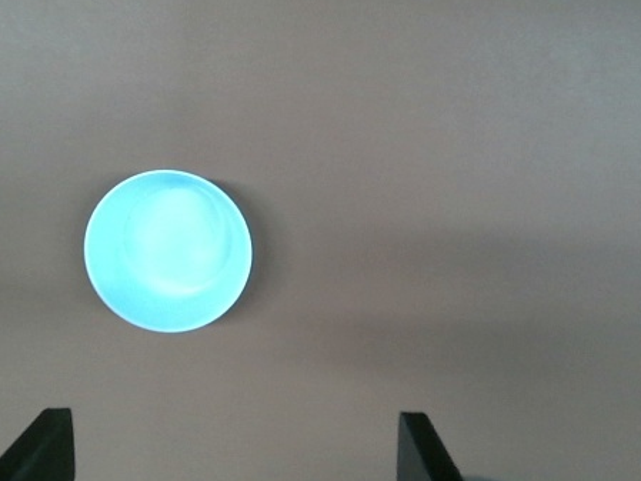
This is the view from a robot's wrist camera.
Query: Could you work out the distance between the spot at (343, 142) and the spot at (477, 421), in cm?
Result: Around 27 centimetres.
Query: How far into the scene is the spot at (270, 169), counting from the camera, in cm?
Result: Close to 43 centimetres.
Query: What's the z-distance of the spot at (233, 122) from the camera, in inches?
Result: It's about 16 inches away.
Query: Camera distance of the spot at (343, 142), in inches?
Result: 17 inches.
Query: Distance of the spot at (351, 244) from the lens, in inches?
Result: Depth: 18 inches.
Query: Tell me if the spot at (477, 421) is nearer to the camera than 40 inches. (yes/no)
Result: yes
